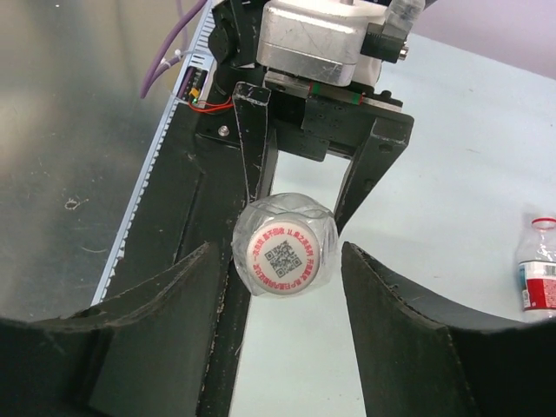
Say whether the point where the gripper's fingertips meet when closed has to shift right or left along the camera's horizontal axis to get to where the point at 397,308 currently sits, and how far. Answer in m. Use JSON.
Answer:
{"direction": "right", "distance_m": 0.027}

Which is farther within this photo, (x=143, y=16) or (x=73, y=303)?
(x=143, y=16)

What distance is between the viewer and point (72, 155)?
0.403 m

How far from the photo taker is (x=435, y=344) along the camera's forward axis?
0.056m

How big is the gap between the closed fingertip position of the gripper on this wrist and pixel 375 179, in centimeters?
9.6

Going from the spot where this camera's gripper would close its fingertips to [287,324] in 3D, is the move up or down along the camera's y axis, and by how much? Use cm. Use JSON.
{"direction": "down", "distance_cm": 11.1}

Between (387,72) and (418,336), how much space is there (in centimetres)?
60.9

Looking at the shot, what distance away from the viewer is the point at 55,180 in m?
0.387

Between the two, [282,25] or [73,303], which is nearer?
[282,25]

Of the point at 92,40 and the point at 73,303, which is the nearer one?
the point at 73,303

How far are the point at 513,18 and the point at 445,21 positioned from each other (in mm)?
122

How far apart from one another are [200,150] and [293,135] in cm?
22.6

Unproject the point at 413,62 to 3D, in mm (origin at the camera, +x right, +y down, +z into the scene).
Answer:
(240, -268, 613)

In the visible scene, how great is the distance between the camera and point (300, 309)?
0.392 m

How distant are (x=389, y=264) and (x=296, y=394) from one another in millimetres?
194

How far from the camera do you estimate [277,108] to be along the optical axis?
22.3 cm

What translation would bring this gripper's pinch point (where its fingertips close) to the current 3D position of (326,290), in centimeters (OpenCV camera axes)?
(5.4, 7.9, 25.8)

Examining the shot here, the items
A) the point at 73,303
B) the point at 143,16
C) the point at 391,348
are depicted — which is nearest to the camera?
the point at 391,348

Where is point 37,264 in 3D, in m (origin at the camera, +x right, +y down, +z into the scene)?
(-0.254, 0.056, 0.349)

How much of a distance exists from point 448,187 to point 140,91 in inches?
18.34

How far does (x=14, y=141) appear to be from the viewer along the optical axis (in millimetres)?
395

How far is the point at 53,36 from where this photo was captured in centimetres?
46.7

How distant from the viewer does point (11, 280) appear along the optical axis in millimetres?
338

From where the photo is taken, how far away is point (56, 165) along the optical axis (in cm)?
39.4

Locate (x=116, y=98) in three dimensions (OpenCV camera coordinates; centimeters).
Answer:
(-21.9, -14.9, 44.8)

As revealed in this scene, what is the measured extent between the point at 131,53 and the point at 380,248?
0.443 metres

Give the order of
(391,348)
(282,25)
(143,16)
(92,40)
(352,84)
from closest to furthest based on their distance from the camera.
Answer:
(391,348) → (282,25) → (352,84) → (92,40) → (143,16)
